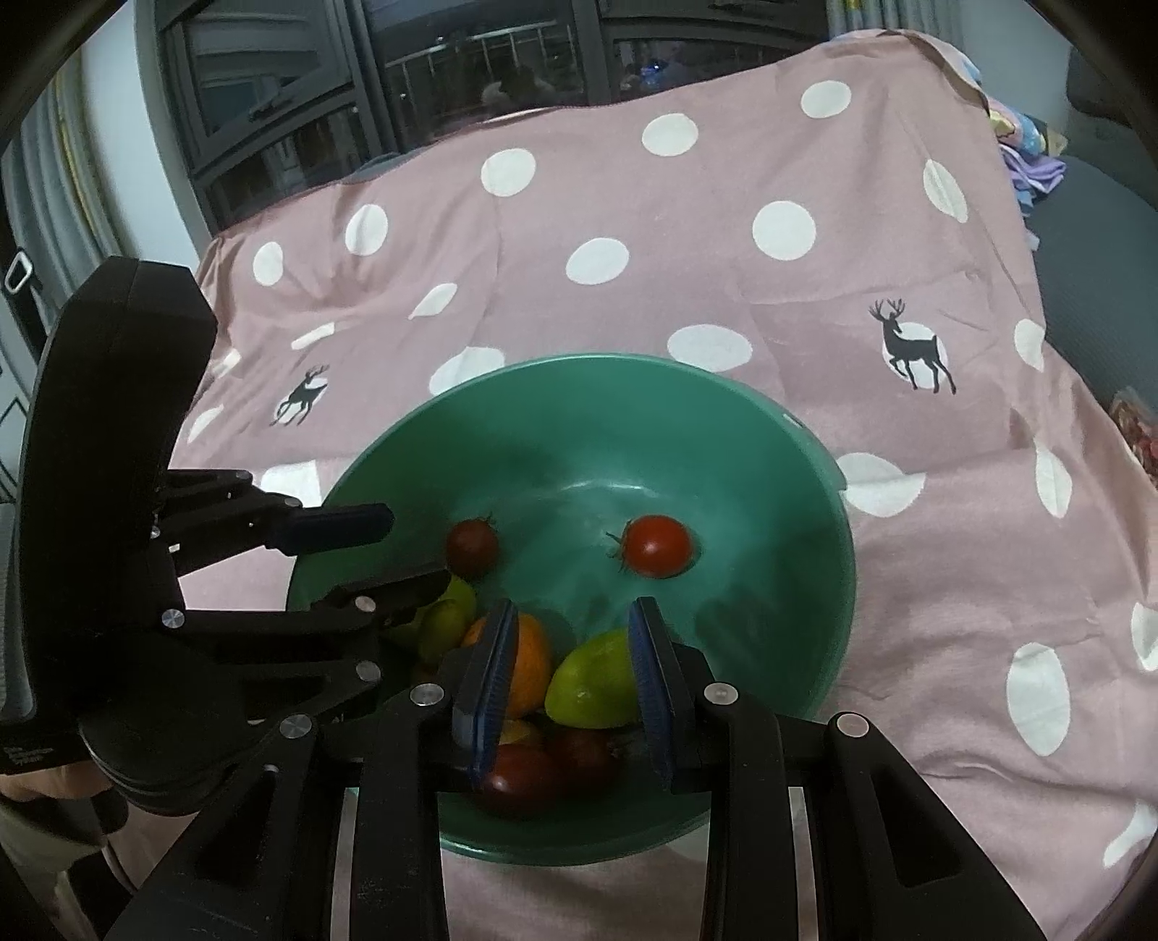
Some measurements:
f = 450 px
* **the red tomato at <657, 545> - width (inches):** 1.5
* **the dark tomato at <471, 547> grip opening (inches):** 1.1
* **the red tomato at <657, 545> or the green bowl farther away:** red tomato
